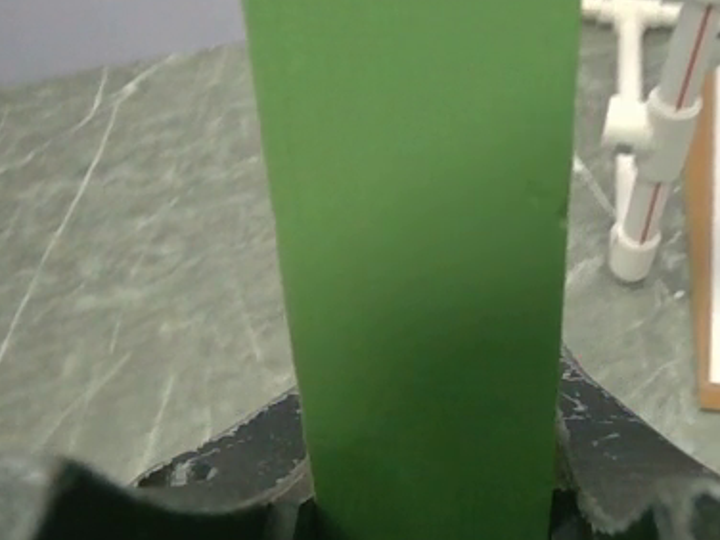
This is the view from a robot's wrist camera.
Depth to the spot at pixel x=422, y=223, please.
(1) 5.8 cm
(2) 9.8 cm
1
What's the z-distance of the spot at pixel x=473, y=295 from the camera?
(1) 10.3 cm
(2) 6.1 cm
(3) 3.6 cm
2
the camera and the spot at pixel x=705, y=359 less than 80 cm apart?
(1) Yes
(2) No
1
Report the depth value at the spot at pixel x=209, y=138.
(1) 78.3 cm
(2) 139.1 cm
1
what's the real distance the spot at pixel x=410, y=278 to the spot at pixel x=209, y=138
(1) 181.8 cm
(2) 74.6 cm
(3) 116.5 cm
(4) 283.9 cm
2
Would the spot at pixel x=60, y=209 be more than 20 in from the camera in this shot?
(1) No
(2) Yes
2
